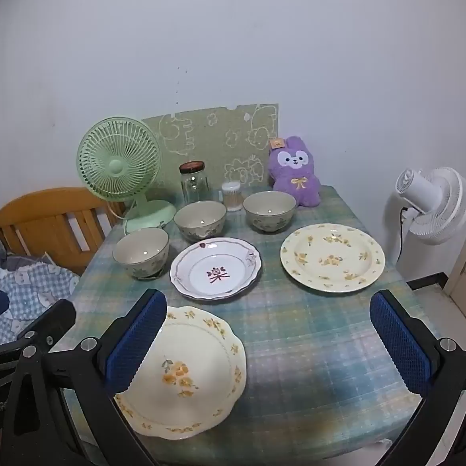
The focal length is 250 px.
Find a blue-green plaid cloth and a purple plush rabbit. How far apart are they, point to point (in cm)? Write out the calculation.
Blue-green plaid cloth: pixel (325, 391), depth ≈ 25.8 cm
Purple plush rabbit: pixel (290, 166), depth ≈ 66.5 cm
Difference across the image ≈ 37.3 cm
Depth difference = 66.5 - 25.8 = 40.7 cm
Total distance = √(difference across the image² + depth difference²) = √(37.3² + 40.7²) = 55.2 cm
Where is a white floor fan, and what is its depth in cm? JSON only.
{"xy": [438, 195], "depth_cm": 66.5}
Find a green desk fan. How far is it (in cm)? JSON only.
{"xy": [120, 152], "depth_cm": 46.0}
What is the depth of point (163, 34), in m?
0.510
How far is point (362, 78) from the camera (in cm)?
64.6
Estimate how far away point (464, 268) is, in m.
1.025
